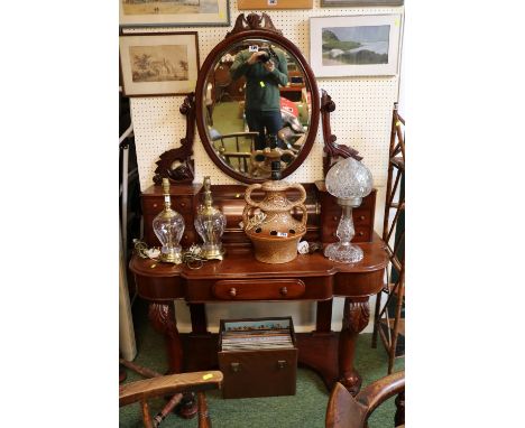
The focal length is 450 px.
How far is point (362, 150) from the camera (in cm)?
229.7
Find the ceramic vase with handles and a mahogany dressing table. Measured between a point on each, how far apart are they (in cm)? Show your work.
Ceramic vase with handles: pixel (274, 221), depth ≈ 200.5 cm
Mahogany dressing table: pixel (238, 245), depth ≈ 217.1 cm
Difference across the image ≈ 20.9 cm
Depth difference = 217.1 − 200.5 = 16.6 cm
Distance = √(difference across the image² + depth difference²) = √(20.9² + 16.6²) = 26.7 cm
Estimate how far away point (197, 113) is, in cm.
219.9
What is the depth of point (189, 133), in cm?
224.6
